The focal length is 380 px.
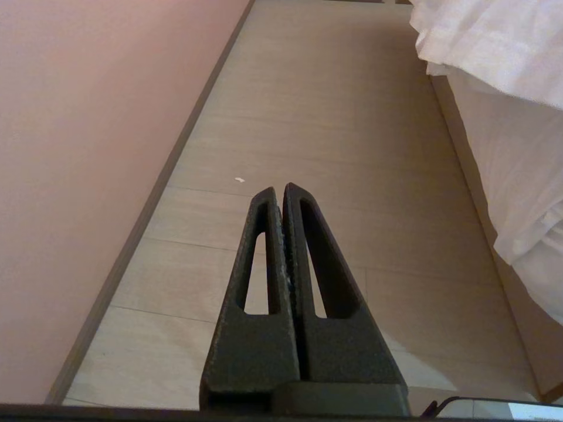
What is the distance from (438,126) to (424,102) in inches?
6.21

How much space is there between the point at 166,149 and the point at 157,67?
0.742 ft

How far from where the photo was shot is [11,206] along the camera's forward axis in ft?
1.639

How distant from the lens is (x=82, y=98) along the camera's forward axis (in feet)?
2.096

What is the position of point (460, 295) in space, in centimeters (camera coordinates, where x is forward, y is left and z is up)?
(91.3, -40.8, -19.4)

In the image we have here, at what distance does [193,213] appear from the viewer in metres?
1.023

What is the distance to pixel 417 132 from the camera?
1.353 meters

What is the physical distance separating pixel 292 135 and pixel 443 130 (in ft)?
1.717

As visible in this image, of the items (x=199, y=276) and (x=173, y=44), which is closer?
(x=199, y=276)

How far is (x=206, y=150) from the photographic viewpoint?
1.211m

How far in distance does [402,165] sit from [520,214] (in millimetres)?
699

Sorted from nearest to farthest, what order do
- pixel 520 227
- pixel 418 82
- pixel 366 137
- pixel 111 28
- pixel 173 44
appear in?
1. pixel 520 227
2. pixel 111 28
3. pixel 173 44
4. pixel 366 137
5. pixel 418 82

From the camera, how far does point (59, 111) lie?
0.581m

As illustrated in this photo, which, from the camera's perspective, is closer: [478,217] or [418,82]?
[478,217]

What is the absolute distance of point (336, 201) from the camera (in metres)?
1.097

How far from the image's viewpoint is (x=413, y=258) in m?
0.978

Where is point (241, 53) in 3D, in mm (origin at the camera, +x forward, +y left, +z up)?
(1691, 179, 697)

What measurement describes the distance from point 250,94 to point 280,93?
114 mm

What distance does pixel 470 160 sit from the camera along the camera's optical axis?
3.855ft

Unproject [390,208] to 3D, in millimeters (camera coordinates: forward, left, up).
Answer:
(1093, -299, 6)

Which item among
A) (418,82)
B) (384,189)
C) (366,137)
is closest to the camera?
(384,189)

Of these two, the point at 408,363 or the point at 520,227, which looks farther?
the point at 408,363

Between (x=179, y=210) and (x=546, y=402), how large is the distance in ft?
2.903
